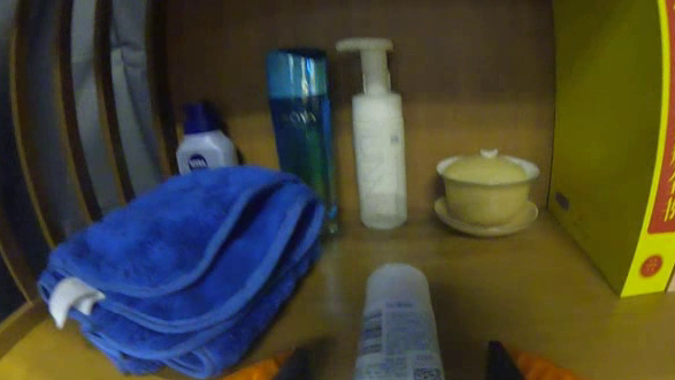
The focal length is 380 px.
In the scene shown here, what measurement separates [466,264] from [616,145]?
17.5cm

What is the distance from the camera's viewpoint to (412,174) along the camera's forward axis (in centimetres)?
40.6

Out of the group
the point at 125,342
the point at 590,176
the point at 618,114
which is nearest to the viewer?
the point at 125,342

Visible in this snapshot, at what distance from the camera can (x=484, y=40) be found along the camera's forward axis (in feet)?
1.082

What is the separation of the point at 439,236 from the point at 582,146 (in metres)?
0.174

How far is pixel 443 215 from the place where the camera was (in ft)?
1.234

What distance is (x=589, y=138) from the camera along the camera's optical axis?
279 mm

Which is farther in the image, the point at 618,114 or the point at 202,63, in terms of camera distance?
the point at 202,63

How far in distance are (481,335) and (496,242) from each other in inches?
5.56

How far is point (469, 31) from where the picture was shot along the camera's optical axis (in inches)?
12.98

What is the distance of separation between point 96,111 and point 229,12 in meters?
0.190

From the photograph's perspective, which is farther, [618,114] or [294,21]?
[294,21]

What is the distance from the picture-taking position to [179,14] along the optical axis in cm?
37.9

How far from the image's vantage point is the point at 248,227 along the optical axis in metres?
0.241

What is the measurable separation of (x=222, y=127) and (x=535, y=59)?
354 millimetres

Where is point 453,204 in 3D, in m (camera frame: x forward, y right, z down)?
(0.357, 0.113, 0.016)

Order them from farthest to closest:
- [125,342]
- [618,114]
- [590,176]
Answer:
1. [590,176]
2. [618,114]
3. [125,342]

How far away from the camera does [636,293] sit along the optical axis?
21.9 centimetres

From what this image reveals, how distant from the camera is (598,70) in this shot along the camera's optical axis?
0.245m

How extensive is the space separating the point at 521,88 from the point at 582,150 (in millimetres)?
98

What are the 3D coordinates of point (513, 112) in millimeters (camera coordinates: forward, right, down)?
(352, 179, -95)

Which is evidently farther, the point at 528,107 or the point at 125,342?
the point at 528,107

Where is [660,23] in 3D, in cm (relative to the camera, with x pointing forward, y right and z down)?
(14.5, 19.1, -12.5)
